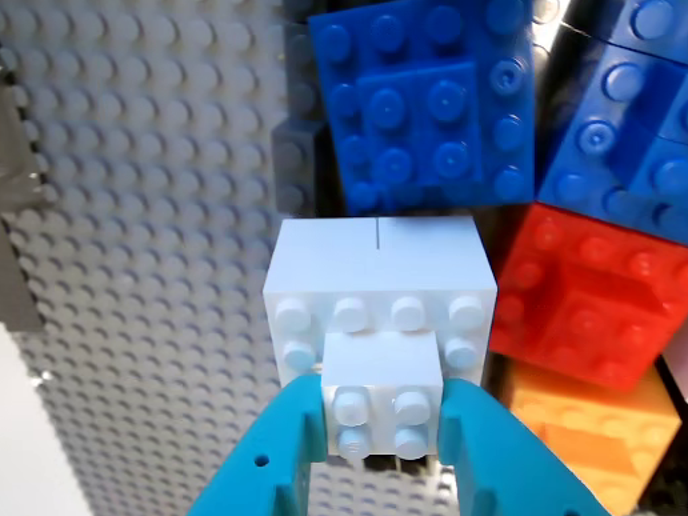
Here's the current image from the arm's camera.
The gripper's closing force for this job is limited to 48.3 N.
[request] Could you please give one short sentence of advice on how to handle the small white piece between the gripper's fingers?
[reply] Hold it squarely by its sides and keep it level so that its studs stay aligned.
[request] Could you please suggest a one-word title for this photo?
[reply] Bricks
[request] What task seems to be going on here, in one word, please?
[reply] Assembly
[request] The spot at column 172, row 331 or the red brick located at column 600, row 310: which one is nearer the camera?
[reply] red brick located at column 600, row 310
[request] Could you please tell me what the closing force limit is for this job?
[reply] 48.3 N
